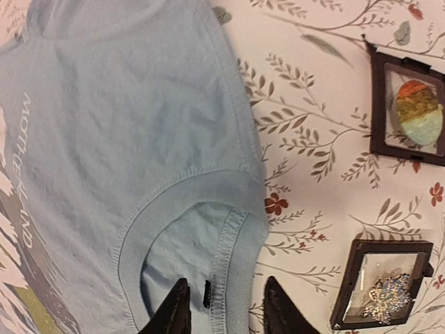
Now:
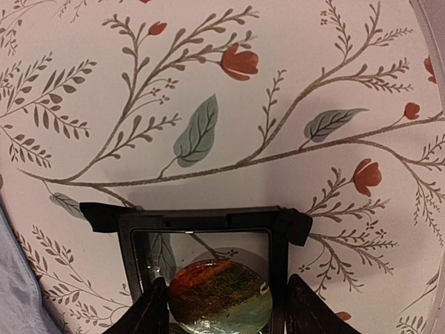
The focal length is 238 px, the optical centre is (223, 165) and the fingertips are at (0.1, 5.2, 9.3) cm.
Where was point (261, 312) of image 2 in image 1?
[439, 123]
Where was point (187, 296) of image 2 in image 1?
[408, 99]
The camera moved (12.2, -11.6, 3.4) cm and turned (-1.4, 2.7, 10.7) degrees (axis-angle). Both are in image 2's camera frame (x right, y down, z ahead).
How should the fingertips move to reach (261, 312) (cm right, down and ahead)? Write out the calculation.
Same point in image 1: (439, 123)
Lens distortion: too large to triangulate
Estimated depth ≈ 8.1 cm
Right of the camera ≈ 1.5 cm
Down from the camera ≈ 5.8 cm
From the fingertips = (right, down, depth) − fingertips = (1.5, 5.8, 8.1) − (0.1, 5.2, 9.3) = (1.4, 0.6, -1.2) cm
Would closing now pinch that exact spot? yes
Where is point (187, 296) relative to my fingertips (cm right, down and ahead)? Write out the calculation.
Same point in image 1: (408, 99)
Lens distortion: too large to triangulate
Estimated depth ≈ 8.2 cm
Right of the camera ≈ -1.4 cm
Down from the camera ≈ 5.0 cm
From the fingertips = (right, down, depth) − fingertips = (-1.4, 5.0, 8.2) − (0.1, 5.2, 9.3) = (-1.5, -0.2, -1.1) cm
Would closing now pinch that exact spot? yes
